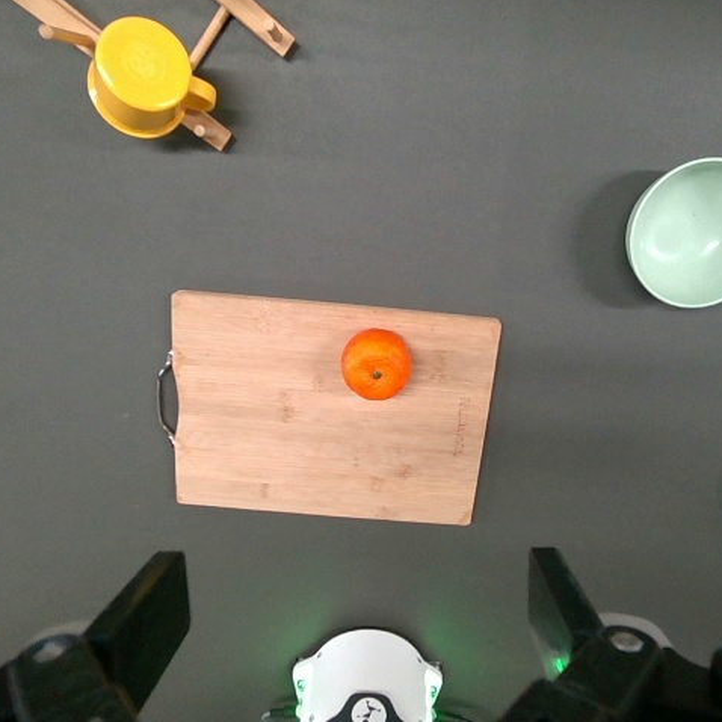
Thinking about their actual sizes, which is smaller, the wooden cutting board at column 274, row 435 or the orange at column 378, row 363?
Answer:
The orange
Pretend the robot grabs the green bowl at column 703, row 222 and brings it to the orange at column 378, row 363. Does the gripper carry it left or right in the frame?
Answer:
Left
Considering only the image's vertical axis, to reach the green bowl at column 703, row 222, which way does the wooden cutting board at column 274, row 435 need to move?
Answer:
Up
Using the wooden cutting board at column 274, row 435 as the anchor, say whether the green bowl at column 703, row 222 is right or left of it in the image.
Answer:
Right
